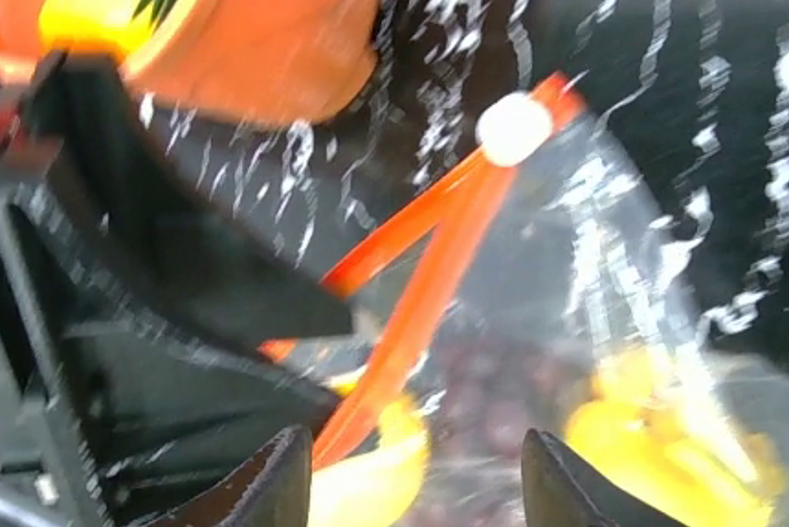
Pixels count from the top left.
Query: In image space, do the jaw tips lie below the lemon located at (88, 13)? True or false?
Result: true
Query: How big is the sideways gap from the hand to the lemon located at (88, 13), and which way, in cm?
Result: 20.2 centimetres to the left
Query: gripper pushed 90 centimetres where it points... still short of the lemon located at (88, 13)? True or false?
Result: false
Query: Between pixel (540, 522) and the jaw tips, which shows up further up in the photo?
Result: the jaw tips
